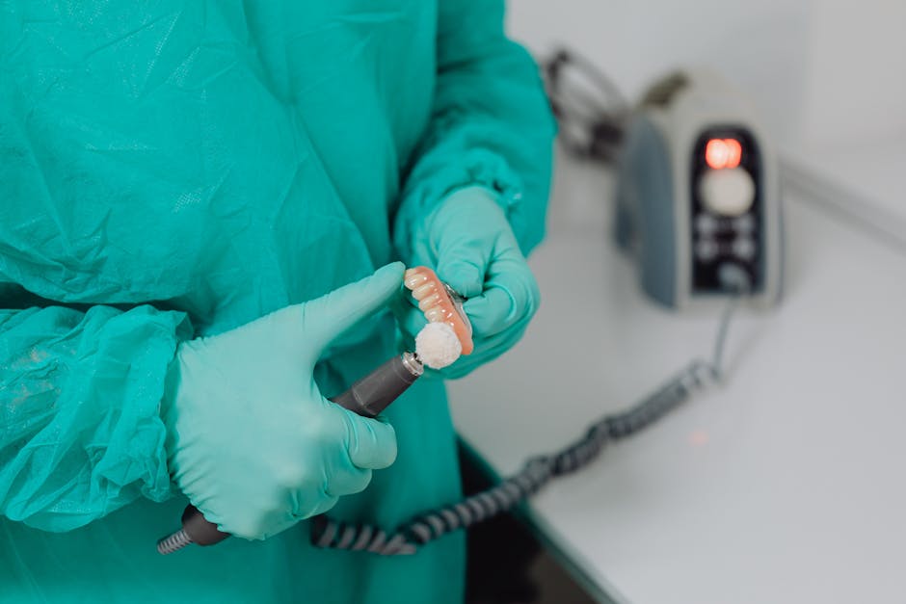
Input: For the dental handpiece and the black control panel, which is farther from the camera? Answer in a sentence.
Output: The black control panel is further.
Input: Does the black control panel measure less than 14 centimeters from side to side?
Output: Yes.
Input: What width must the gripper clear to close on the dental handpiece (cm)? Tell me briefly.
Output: The dental handpiece: about 2.2 centimeters.
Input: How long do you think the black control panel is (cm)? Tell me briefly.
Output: Looks like 14.0 centimeters.
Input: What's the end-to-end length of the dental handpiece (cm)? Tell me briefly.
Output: around 18.4 centimeters
